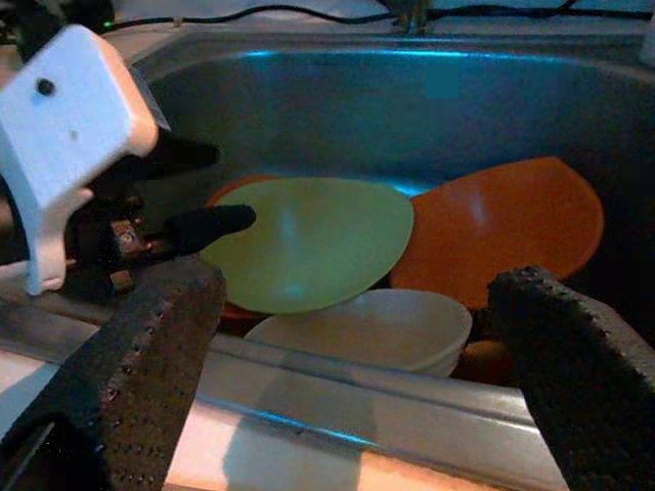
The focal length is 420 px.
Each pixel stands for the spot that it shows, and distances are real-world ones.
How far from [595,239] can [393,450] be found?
0.26 metres

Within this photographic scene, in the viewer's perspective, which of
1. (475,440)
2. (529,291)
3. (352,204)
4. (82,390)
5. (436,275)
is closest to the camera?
(82,390)

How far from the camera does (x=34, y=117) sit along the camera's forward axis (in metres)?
0.12

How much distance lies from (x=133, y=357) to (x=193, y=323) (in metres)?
0.02

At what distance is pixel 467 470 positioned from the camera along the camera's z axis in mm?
116

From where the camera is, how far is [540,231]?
343mm

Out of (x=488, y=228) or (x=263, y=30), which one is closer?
(x=488, y=228)

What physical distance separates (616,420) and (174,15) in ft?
1.99

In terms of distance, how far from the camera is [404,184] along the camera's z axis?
46.6 cm

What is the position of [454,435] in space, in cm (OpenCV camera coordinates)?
(4.0, 6.0, 12.4)

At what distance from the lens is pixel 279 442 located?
0.13 m

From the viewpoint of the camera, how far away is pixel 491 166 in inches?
16.62

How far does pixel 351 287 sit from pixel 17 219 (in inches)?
10.12

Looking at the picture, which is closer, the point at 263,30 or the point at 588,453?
the point at 588,453

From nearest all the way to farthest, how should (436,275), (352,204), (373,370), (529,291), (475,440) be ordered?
(529,291) < (475,440) < (373,370) < (436,275) < (352,204)

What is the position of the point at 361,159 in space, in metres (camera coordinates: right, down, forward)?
(0.045, -0.091, 0.467)

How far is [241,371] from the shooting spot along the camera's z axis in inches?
5.84

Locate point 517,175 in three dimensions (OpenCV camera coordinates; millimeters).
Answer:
(181, -59, 378)

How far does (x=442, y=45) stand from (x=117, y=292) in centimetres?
36.1

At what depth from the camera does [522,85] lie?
0.37 meters

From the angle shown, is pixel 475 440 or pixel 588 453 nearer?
pixel 588 453

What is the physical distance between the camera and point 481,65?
379 millimetres

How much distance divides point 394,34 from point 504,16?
0.405ft
